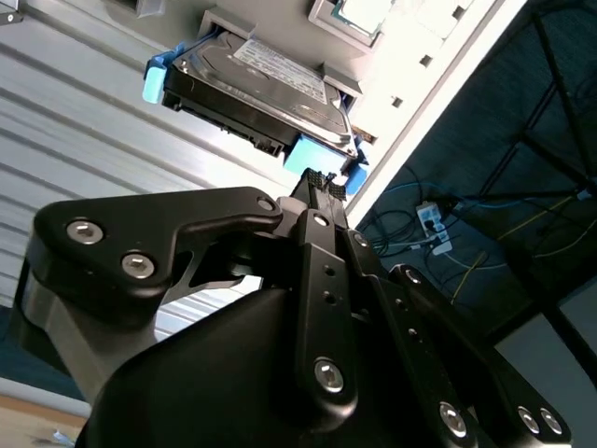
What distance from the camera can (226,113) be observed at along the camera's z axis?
0.582 ft

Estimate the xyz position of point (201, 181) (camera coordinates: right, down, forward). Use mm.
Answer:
(-96, -41, 372)

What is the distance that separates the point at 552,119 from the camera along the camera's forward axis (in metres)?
1.122

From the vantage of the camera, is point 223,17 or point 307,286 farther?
point 223,17

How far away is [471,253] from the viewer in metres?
1.409

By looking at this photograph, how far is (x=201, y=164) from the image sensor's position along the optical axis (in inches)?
14.23

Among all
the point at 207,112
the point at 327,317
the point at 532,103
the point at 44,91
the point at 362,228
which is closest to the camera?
the point at 327,317

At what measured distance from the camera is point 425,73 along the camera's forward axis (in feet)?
1.022

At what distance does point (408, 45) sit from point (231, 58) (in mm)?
168

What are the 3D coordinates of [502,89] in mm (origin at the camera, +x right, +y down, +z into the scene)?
(610, -395, 1085)

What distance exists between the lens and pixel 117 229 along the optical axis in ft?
0.251

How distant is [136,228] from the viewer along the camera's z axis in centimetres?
8.0

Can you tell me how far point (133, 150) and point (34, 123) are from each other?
3.61 inches

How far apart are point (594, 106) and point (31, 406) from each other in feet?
5.665

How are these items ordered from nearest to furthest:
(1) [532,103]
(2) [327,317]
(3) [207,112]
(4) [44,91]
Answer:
(2) [327,317] → (3) [207,112] → (4) [44,91] → (1) [532,103]

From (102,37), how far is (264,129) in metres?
0.214

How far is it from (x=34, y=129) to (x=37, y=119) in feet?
0.039

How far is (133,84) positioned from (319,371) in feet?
1.079

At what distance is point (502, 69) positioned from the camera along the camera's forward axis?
1.058 meters

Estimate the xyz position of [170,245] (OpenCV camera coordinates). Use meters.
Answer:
(-0.028, 0.005, 0.080)

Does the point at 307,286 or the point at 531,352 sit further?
the point at 531,352

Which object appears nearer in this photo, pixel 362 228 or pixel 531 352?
pixel 362 228

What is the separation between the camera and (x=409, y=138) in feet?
1.122
